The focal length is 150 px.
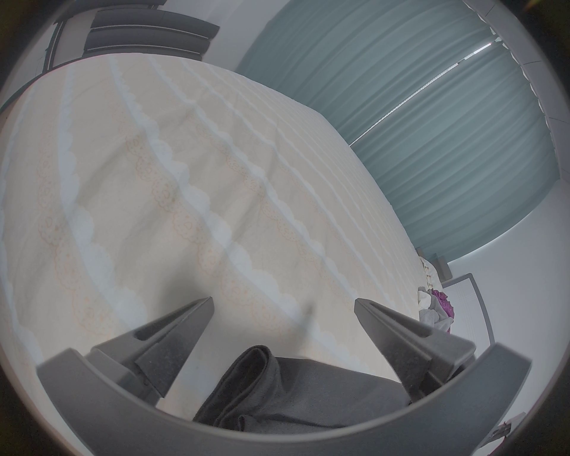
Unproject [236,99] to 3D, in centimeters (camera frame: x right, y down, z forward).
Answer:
(-8.9, -23.7, 22.5)

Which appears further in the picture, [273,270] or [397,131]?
[397,131]

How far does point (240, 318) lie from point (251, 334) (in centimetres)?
1.4

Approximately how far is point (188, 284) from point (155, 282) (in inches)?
0.75

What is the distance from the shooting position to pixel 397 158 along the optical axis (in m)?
1.096

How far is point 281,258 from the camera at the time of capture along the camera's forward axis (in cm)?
13.2

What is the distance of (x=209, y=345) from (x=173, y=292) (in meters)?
0.036

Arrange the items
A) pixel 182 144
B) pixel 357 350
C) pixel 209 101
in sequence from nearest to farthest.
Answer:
pixel 182 144 → pixel 357 350 → pixel 209 101

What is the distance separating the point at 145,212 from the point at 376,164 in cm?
157.9

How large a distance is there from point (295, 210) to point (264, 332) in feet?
0.420

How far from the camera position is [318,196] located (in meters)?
0.232

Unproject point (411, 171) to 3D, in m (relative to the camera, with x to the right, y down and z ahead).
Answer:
(1.133, -0.509, 1.088)

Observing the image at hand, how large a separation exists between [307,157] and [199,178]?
0.228 metres

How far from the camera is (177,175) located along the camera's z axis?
0.100 meters

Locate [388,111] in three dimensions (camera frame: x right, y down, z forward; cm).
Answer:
(87.6, -99.3, 94.5)

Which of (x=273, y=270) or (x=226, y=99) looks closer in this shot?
(x=273, y=270)

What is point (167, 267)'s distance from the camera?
0.239 feet

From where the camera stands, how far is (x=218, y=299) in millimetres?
84

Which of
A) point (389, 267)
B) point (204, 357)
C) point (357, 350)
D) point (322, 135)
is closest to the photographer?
point (204, 357)

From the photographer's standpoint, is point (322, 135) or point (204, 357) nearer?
point (204, 357)

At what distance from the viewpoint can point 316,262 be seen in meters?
0.160

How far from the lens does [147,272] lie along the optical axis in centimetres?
6.4

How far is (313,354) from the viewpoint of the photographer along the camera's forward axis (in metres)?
0.106
